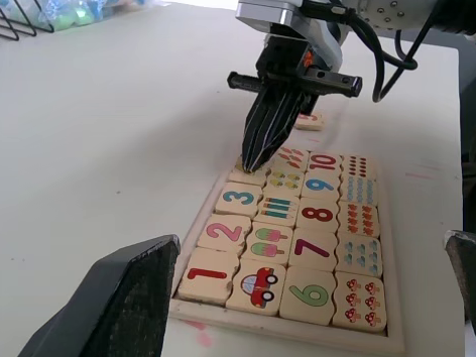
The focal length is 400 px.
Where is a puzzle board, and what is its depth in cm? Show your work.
Position in the image: (288, 258)
Opposite edges: (191, 229), (393, 258)
Size in the image = √((393 - 191)² + (258 - 229)²) = 204 px
Physical size ≈ 12.9 cm
Depth = focal length · physical size / size in the image = 400 · 12.9 / 204 = 25.3 cm
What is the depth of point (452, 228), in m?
0.285
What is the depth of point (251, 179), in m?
0.304
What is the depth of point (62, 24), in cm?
58.5
